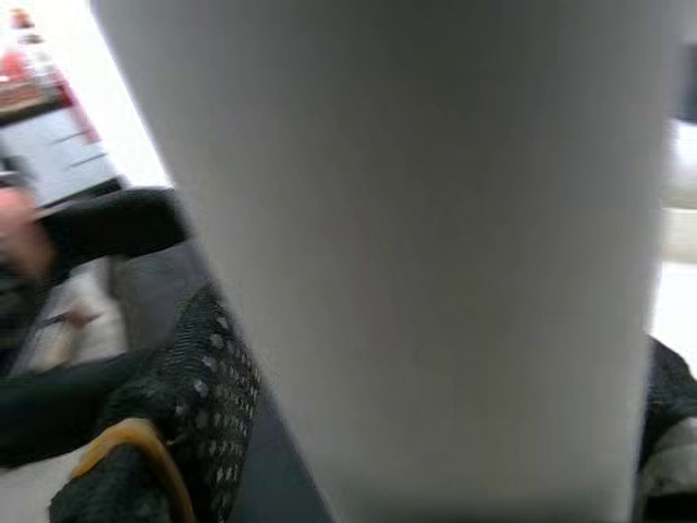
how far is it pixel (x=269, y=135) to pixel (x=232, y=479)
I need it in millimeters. approx. 50 mm
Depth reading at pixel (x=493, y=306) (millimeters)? approx. 51 mm
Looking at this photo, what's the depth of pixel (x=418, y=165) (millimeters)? approx. 46 mm
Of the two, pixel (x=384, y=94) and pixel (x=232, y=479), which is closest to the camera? pixel (x=384, y=94)
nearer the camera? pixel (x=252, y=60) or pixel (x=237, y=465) pixel (x=252, y=60)
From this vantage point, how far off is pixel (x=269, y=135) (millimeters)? approx. 48 mm
